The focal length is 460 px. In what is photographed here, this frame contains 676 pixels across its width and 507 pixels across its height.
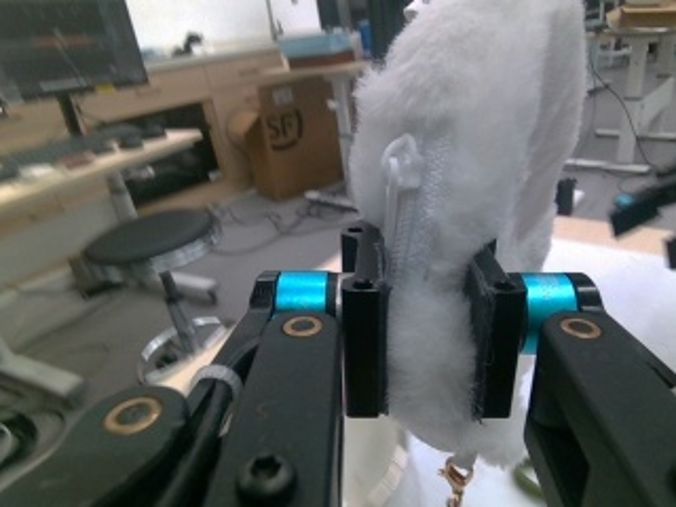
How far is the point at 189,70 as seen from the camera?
254.1 centimetres

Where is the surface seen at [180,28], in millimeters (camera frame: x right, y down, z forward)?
(-951, -1369, 2856)

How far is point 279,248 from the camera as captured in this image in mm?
2189

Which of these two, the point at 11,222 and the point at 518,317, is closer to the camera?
the point at 518,317

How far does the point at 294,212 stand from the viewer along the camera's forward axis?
2.569 m

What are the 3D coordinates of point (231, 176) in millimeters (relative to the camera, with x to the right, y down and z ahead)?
(-655, -478, 2903)

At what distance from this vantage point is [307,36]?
7.028 ft

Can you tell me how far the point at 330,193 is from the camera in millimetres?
2680

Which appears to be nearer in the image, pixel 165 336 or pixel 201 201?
pixel 165 336

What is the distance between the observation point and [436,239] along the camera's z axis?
99 millimetres

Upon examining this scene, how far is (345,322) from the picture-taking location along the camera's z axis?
0.275ft

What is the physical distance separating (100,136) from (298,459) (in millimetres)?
1812

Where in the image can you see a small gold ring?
(451, 478)

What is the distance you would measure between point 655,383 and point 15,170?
157.4cm

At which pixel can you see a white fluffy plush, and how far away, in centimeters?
(476, 159), 9.4 centimeters

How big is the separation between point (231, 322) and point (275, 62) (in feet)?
5.939

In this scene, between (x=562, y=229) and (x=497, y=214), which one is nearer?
(x=497, y=214)

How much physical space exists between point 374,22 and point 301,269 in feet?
3.319

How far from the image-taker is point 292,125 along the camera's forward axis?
2611mm
